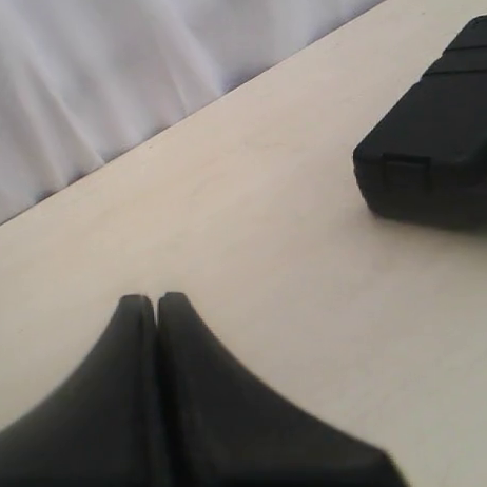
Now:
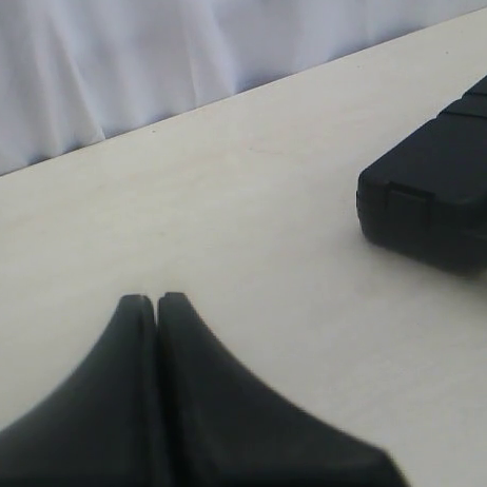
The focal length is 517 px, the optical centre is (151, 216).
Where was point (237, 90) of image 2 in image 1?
[223, 90]
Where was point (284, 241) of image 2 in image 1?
[292, 232]
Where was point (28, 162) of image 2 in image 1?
[36, 200]
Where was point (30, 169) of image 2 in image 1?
[37, 206]
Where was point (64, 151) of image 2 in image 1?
[68, 182]
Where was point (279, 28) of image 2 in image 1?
[253, 23]
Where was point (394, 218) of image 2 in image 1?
[395, 189]
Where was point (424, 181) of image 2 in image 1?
[417, 148]
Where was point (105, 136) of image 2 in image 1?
[105, 161]
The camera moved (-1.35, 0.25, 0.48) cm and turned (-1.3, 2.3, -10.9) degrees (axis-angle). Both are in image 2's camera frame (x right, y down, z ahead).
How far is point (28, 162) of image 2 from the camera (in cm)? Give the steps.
Same point in image 1: (36, 200)
Lens distortion: small
With the camera's turn undone = (36, 200) rotated by (1.3, -2.3, 10.9) degrees = (20, 164)
Disparity in x = 20 - 28 = -8 px, too small to triangulate
Estimated depth ≈ 68.7 cm
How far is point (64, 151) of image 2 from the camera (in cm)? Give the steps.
Same point in image 1: (68, 182)
Lens distortion: small
With the camera's turn undone = (68, 182) rotated by (1.3, -2.3, 10.9) degrees = (56, 153)
Disparity in x = 56 - 64 = -8 px, too small to triangulate
Estimated depth ≈ 69.7 cm
